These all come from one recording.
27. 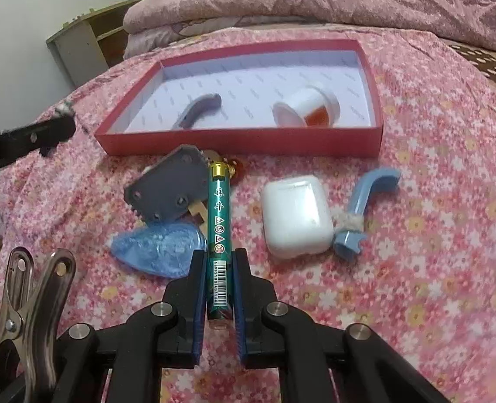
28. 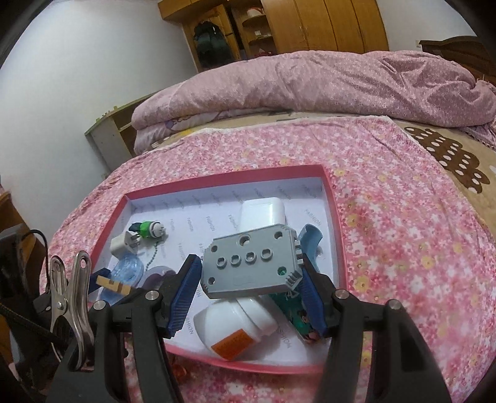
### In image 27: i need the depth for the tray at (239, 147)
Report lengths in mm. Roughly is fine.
217 mm

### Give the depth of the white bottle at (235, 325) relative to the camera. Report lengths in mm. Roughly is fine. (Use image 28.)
94 mm

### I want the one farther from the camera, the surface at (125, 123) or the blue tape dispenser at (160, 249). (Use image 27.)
the surface at (125, 123)

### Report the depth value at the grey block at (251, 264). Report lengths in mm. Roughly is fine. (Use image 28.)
107 mm

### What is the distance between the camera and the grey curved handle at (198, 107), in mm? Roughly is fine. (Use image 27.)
264 mm

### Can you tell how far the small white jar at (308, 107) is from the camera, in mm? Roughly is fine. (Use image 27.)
189 mm

